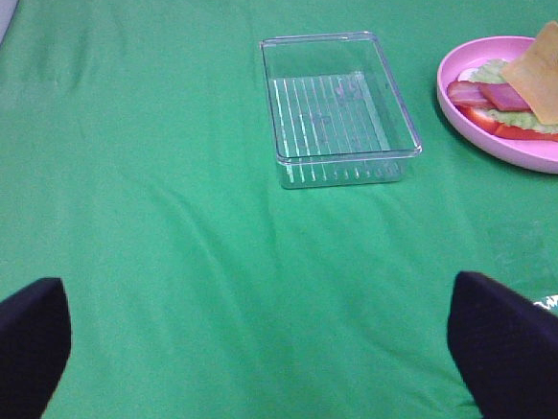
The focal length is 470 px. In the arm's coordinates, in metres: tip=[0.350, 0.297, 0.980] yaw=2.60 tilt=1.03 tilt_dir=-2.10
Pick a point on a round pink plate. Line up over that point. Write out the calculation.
Round pink plate: pixel (536, 155)
Going straight down, the gripper lands: below the picture
Error right in the picture ≈ 0.264 m
Error up in the picture ≈ 0.248 m
Picture right, in the arm's axes = (cos(yaw), sin(yaw)) = (cos(2.60), sin(2.60)) = (-0.857, 0.516)
Picture up, in the arm's axes = (-sin(yaw), cos(yaw)) = (-0.516, -0.857)
Move = error right * picture right + error up * picture up = 0.264 * (-0.857, 0.516) + 0.248 * (-0.516, -0.857) = (-0.354, -0.076) m
Target = tip + move = (0.350, 0.297) + (-0.354, -0.076) = (-0.004, 0.221) m
Length of the move = sqrt((-0.354)^2 + (-0.076)^2) = 0.362 m
Lined up before the move (within 0.02 m)? 0.362 >= 0.02, so no
